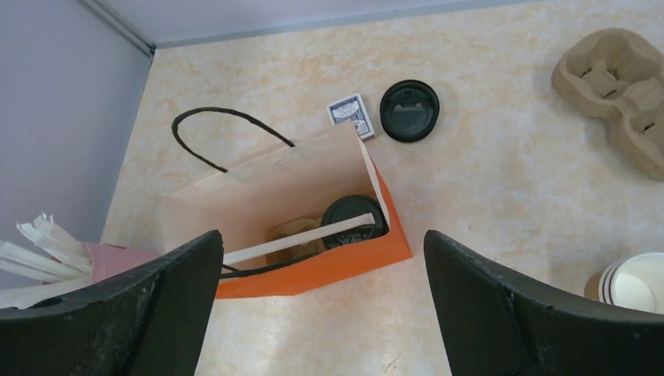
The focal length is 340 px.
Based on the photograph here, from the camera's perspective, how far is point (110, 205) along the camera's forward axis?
0.749 meters

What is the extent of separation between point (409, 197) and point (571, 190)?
0.748 feet

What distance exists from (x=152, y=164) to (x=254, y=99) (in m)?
0.265

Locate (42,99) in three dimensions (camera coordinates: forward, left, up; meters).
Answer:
(0.654, 0.567, 0.178)

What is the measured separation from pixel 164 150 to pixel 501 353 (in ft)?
2.537

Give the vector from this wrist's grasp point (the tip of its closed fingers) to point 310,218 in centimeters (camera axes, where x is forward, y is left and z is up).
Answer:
(38.1, 3.0, -2.3)

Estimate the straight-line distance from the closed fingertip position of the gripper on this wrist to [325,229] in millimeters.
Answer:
243

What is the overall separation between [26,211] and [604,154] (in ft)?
3.243

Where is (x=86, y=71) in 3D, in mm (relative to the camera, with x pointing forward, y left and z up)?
(732, 538, 259)

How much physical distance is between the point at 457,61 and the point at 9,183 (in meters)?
0.835

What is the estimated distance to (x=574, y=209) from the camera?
0.471 m

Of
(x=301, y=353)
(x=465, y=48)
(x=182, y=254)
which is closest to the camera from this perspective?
(x=182, y=254)

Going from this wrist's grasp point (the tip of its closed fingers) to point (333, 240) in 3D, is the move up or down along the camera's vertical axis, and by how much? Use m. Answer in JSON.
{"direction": "down", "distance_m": 0.043}

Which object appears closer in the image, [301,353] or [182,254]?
[182,254]

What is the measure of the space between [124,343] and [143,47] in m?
0.970

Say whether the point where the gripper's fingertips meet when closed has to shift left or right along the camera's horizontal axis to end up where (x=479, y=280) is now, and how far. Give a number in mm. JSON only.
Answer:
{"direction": "right", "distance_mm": 46}

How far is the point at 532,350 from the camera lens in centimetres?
7.1

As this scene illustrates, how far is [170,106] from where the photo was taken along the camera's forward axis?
0.762 metres

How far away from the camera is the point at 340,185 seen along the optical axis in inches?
17.45

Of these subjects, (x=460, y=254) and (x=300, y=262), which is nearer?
(x=460, y=254)

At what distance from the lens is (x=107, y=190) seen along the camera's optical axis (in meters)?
0.773

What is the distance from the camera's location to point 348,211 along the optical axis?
0.436 metres

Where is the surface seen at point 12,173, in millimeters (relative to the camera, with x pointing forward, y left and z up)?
(614, 586, 31)

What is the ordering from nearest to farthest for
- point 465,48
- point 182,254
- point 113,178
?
point 182,254 → point 465,48 → point 113,178

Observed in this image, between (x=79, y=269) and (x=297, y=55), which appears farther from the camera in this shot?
(x=297, y=55)

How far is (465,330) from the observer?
0.105 metres

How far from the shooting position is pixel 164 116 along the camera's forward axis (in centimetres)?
75.9
